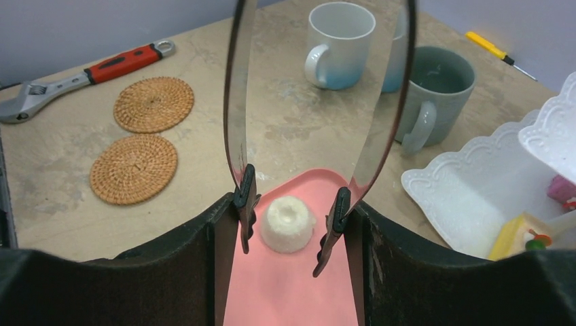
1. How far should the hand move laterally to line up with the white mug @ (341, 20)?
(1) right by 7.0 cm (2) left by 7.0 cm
1
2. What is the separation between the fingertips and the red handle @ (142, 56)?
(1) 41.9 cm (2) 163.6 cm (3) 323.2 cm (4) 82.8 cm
1
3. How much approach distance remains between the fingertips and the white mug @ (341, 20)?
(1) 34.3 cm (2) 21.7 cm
1
